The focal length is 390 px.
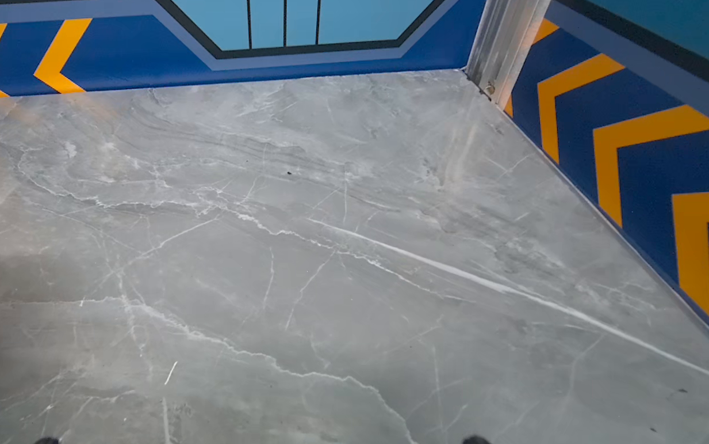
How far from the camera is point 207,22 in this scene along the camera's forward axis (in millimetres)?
366

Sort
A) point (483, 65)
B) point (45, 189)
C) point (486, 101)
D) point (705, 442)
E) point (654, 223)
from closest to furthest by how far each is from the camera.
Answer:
point (705, 442) → point (45, 189) → point (654, 223) → point (486, 101) → point (483, 65)

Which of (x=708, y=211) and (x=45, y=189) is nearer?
(x=45, y=189)

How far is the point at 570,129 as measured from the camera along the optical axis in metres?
0.390

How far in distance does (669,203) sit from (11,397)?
0.419m

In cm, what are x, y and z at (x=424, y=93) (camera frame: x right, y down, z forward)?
(6.1, -11.3, 39.7)

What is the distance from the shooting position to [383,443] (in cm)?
17.0

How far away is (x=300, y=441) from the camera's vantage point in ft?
0.535

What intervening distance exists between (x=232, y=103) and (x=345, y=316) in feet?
0.750

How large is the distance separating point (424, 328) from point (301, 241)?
0.282ft

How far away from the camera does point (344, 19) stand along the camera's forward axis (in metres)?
0.403

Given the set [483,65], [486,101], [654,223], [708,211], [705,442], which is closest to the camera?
[705,442]

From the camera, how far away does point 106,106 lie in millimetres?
324

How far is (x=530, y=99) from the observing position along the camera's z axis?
42.1 centimetres

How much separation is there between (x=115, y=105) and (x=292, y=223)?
0.718 feet

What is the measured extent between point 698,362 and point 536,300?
73 millimetres

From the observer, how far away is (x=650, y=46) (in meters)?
0.330

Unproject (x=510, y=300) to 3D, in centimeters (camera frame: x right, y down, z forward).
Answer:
(8.3, 4.2, 23.8)

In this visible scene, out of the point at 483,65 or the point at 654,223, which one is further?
the point at 483,65

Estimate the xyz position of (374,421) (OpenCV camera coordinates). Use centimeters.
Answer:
(0.8, 8.4, 17.6)

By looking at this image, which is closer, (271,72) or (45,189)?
(45,189)

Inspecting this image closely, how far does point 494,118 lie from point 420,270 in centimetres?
19.7

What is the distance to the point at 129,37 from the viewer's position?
0.352 m
